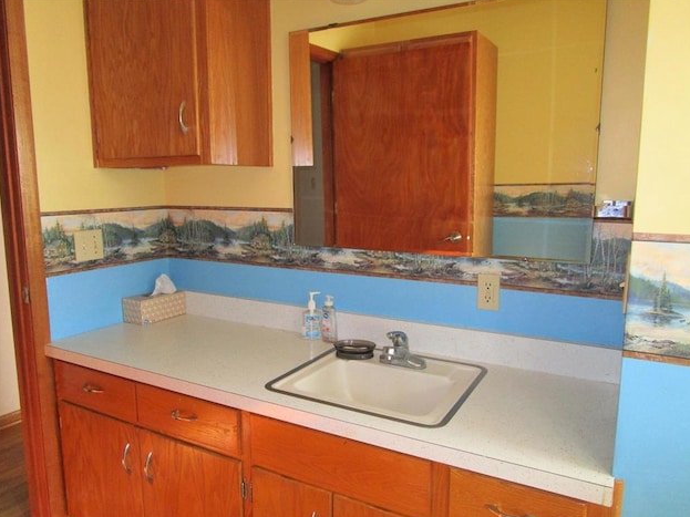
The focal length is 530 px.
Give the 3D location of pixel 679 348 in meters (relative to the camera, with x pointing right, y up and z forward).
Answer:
(0.61, -0.16, 0.96)

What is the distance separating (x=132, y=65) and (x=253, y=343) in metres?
1.09

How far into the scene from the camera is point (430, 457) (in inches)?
47.6

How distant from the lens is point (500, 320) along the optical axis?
5.52 ft

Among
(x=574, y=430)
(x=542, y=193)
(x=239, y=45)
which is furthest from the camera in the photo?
(x=239, y=45)

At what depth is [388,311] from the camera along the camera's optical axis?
1891mm

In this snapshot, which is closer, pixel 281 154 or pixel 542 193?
pixel 542 193

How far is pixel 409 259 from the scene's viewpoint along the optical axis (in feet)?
6.01

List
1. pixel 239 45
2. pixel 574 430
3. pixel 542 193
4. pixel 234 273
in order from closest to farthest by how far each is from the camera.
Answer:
pixel 574 430
pixel 542 193
pixel 239 45
pixel 234 273

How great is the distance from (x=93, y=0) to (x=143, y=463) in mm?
1670

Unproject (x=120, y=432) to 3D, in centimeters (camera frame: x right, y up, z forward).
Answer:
(-77, -59, 181)

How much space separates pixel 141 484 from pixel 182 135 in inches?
47.0

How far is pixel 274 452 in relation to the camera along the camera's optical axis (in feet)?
4.77

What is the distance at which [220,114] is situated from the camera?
181 cm

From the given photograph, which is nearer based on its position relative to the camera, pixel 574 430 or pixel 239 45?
pixel 574 430

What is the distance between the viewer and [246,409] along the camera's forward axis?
1.46 metres

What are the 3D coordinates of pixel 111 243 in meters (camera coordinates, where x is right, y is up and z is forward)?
(-0.96, 0.06, 2.18)

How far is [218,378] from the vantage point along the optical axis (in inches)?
62.6

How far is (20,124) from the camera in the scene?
72.2 inches

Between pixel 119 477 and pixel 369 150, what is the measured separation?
4.75 ft

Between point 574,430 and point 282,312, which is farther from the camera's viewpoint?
point 282,312

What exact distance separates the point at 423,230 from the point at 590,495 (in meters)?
0.96

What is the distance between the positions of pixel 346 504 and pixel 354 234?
93 cm
